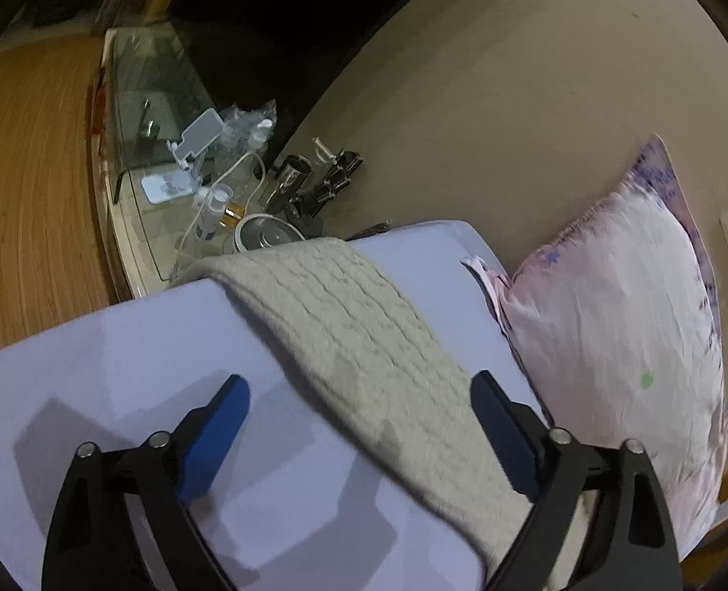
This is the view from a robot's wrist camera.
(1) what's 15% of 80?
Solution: 12
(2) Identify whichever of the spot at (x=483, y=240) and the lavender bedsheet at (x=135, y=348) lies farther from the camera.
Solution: spot at (x=483, y=240)
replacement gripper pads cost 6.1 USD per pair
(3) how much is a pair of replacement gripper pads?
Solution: A pair costs 6.1 USD.
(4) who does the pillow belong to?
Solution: I can't tell who owns it from a photo.
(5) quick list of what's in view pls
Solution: A bed with a lavender sheet, a beige textured cloth, a pale pillow, and a glass-topped table with small bottles and other clutter.
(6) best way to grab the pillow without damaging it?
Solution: gently, with a wide grip
